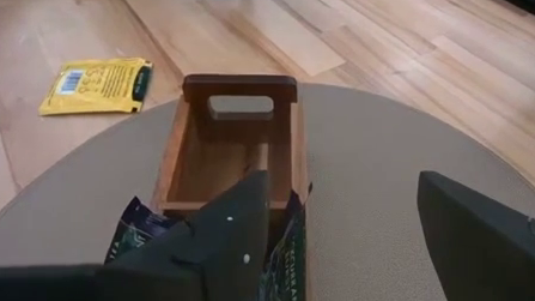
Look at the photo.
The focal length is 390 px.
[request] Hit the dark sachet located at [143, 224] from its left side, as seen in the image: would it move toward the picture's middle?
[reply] Yes
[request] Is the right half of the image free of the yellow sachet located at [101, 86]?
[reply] Yes
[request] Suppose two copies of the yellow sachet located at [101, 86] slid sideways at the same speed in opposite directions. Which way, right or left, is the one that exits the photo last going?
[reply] Right
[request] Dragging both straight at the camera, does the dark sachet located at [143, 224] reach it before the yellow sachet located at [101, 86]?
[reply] Yes
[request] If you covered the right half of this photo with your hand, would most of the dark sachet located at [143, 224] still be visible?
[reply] Yes
